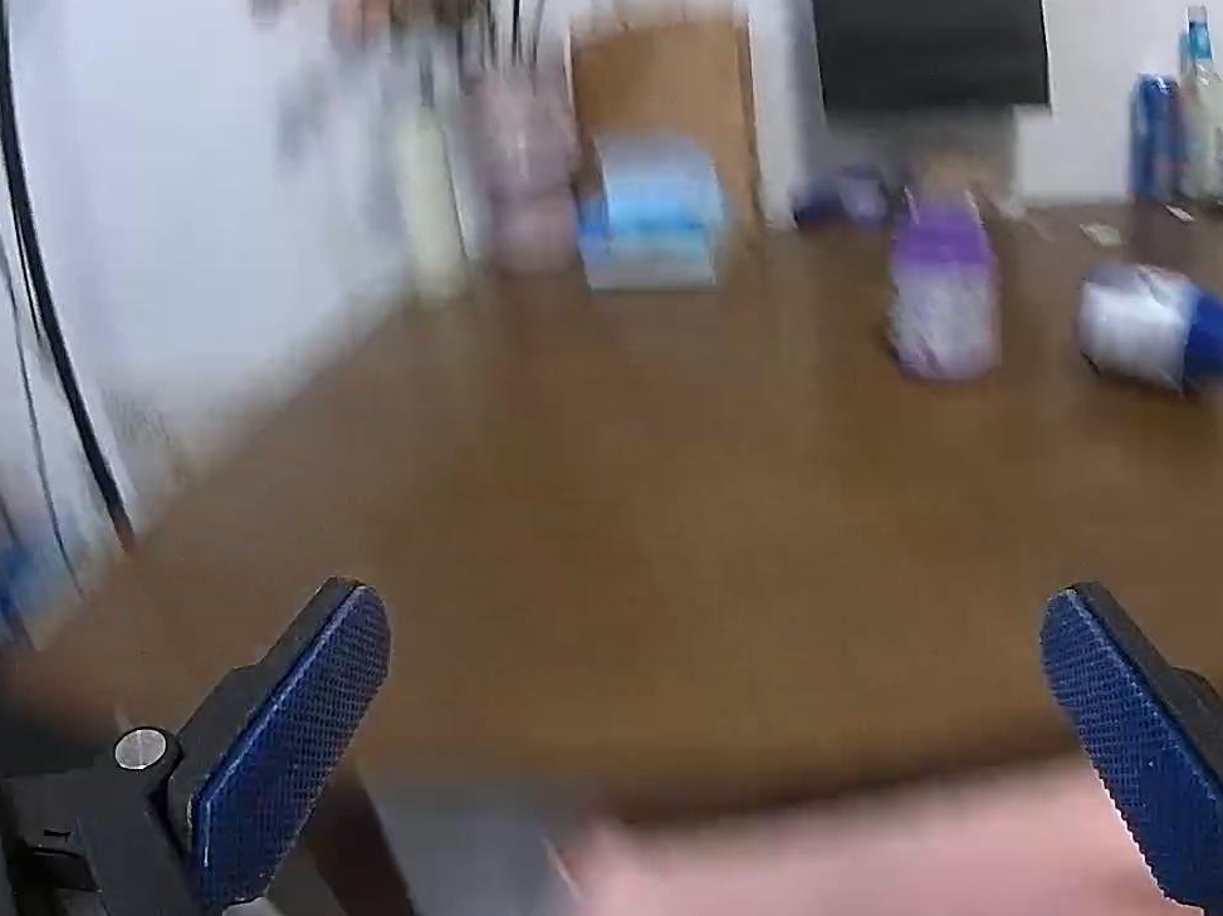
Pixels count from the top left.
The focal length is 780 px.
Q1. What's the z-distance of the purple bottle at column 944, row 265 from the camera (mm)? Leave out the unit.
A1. 424

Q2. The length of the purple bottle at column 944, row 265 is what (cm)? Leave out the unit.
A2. 10.6

